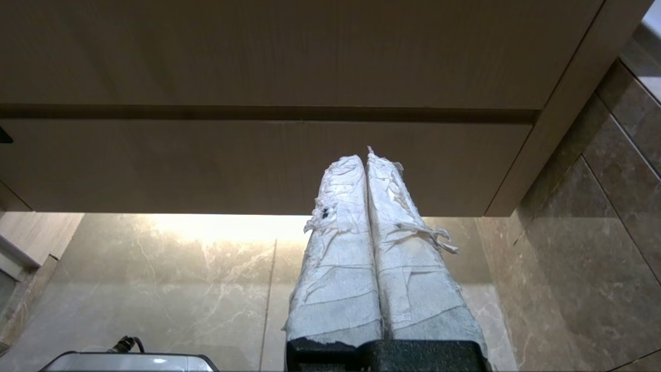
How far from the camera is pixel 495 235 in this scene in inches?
36.86

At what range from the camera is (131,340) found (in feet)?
2.206

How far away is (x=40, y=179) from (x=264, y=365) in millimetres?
616

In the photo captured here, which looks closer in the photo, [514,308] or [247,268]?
[514,308]

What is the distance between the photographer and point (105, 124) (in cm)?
61.3

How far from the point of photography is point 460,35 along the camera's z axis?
0.484 metres

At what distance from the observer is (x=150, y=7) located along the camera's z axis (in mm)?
459

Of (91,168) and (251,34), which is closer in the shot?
(251,34)

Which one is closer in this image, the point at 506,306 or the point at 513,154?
the point at 513,154

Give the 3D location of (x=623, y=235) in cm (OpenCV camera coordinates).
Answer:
(43.2, 7.4, 52.0)

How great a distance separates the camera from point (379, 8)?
1.499 feet

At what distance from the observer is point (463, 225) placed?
1.067 metres

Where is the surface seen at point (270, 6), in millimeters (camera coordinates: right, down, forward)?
(-76, -228, 456)

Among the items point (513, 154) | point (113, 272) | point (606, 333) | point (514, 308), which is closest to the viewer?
point (606, 333)

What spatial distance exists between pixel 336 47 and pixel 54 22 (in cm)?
37.5

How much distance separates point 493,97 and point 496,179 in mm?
215

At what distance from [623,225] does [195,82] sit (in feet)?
2.209

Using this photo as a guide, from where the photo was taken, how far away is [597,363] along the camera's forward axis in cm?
56.7

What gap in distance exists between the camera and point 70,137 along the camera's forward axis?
2.090 feet

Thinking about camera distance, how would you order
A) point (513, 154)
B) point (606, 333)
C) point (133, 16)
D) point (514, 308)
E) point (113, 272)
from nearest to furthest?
point (133, 16), point (606, 333), point (513, 154), point (514, 308), point (113, 272)

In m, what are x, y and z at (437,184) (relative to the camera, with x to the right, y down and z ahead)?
(0.219, -0.003, 0.731)

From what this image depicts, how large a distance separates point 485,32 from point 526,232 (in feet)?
1.591

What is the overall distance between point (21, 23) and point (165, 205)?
413 millimetres
